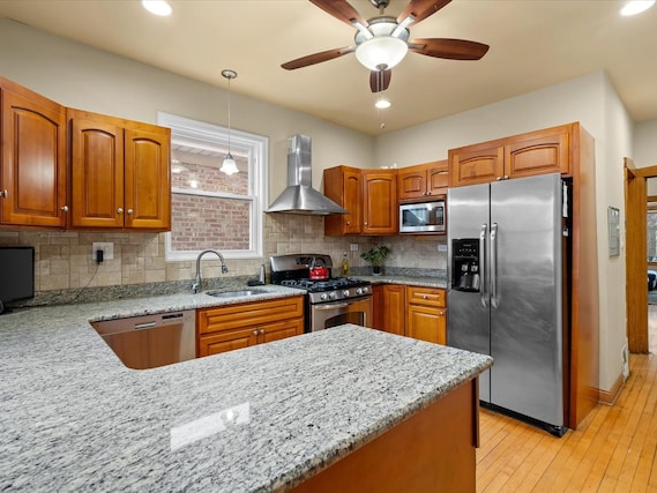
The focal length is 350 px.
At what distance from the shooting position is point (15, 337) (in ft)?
5.21

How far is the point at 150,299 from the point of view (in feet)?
8.92

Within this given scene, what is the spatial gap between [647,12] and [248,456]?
3244 millimetres

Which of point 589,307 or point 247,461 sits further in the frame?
point 589,307

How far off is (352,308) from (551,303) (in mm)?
1667

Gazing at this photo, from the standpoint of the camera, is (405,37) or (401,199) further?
(401,199)

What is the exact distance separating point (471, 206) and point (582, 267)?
0.91 m

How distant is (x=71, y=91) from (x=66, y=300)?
59.6 inches

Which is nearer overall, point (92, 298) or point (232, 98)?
point (92, 298)

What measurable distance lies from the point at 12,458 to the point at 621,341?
14.2 ft

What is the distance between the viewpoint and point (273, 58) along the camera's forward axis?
9.15ft

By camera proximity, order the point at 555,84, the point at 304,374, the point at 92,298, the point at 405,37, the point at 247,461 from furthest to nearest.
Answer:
the point at 555,84
the point at 92,298
the point at 405,37
the point at 304,374
the point at 247,461

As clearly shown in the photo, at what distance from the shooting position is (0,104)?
6.05ft

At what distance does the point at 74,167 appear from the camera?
7.49ft

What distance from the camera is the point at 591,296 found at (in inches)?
109

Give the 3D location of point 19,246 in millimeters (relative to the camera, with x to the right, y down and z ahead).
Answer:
(-2041, 0, 2317)

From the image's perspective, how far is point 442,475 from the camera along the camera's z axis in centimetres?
110

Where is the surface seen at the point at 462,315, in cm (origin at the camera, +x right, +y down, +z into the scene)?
(114, 59, 296)

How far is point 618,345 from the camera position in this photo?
10.4ft

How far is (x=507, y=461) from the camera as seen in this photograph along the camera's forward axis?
2160 millimetres

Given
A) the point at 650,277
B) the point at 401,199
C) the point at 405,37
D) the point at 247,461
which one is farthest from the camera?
the point at 650,277

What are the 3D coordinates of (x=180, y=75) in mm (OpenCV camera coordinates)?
(-1299, -1506, 3078)

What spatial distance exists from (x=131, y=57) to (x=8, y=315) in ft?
6.78
